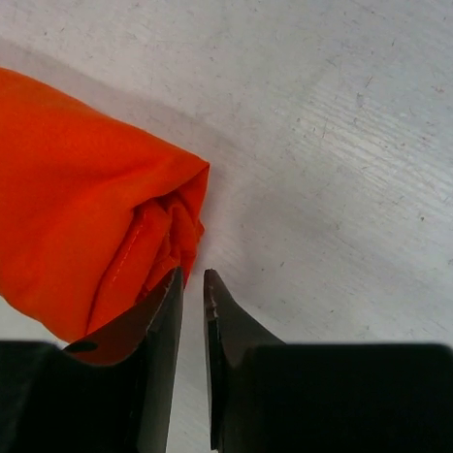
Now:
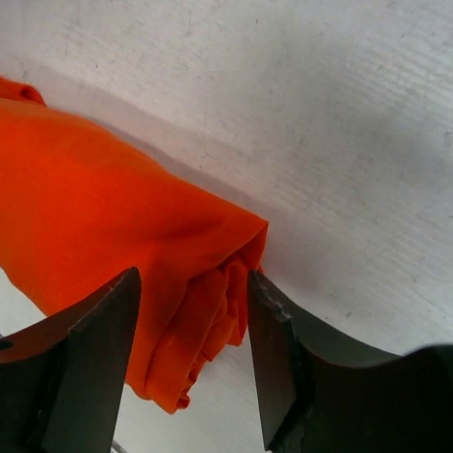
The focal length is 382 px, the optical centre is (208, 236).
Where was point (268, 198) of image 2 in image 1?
[208, 157]
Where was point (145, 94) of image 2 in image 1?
[94, 61]
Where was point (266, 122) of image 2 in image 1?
[207, 87]
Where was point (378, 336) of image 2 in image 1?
[308, 282]
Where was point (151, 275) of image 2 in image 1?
[97, 213]
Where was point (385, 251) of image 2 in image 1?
[312, 202]
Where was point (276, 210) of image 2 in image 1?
[216, 169]
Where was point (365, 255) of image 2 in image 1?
[295, 207]
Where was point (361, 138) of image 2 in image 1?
[290, 100]
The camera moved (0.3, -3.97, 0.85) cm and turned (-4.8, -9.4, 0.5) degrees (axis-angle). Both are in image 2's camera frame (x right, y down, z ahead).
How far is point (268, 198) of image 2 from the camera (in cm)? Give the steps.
Same point in image 1: (208, 157)
Lens distortion: small
With the camera's turn undone = (208, 157) rotated by (4.8, 9.4, -0.5) degrees = (271, 121)
Parallax in y = 121 - 198 = -77 px
Pixels from centre = 121 - 236 = -115 px
Depth = (focal length × move down - pixels from centre × move ahead) / parallax = (382 × (-3.97) - (-115) × 0.85) / (-77) = (-1516.54 - (-97.75)) / (-77) = -1418.79 / (-77) = 18.4 cm
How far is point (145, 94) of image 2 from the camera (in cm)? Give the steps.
Same point in image 1: (94, 61)
Lens distortion: small
With the camera's turn undone = (94, 61) rotated by (4.8, 9.4, -0.5) degrees = (155, 28)
Parallax in y = 28 - 94 = -66 px
Pixels from centre = 28 - 236 = -208 px
Depth = (focal length × move down - pixels from centre × move ahead) / parallax = (382 × (-3.97) - (-208) × 0.85) / (-66) = (-1516.54 - (-176.8)) / (-66) = -1339.74 / (-66) = 20.3 cm
